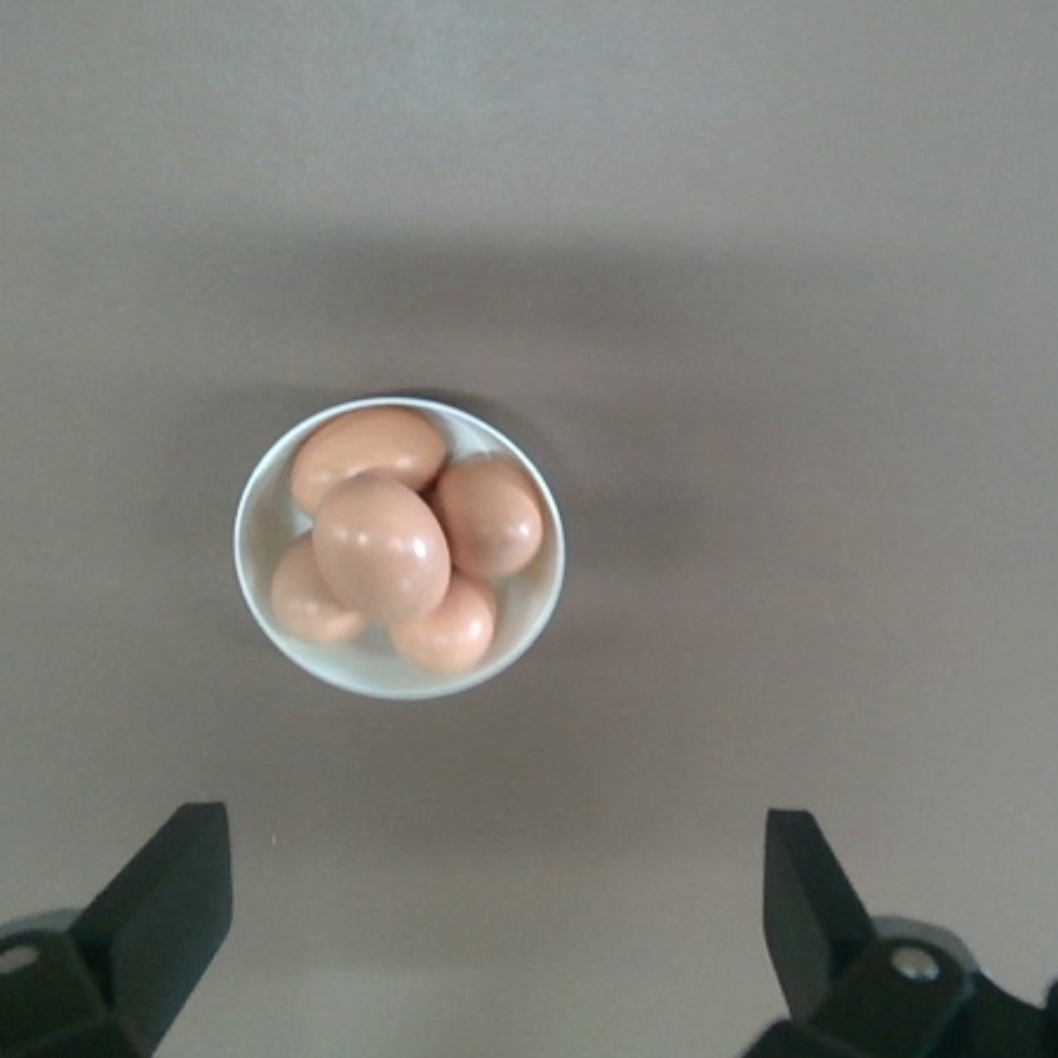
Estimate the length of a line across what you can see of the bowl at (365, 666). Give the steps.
True size ≈ 12.0 cm
Edge pixels: (236, 548), (563, 548)
Apparent size = 563 - 236 = 327 px
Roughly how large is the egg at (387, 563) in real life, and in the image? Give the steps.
True size ≈ 5.2 cm
Edge pixels: (346, 479), (413, 614)
Apparent size = √((413 - 346)² + (614 - 479)²) = 151 px
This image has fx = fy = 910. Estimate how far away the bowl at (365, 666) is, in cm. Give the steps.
Depth = focal length × true size / apparent size = 910 × 12.0 / 327 = 33.4 cm
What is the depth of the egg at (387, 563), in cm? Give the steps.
Depth = focal length × true size / apparent size = 910 × 5.2 / 151 = 31.3 cm
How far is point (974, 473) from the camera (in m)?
0.386
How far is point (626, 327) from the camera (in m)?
0.354
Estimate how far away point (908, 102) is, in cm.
33.3
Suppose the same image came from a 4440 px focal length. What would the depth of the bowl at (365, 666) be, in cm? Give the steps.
Depth = focal length × true size / apparent size = 4440 × 12.0 / 327 = 162.9 cm
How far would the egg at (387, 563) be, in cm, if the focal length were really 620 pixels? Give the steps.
Depth = focal length × true size / apparent size = 620 × 5.2 / 151 = 21.4 cm
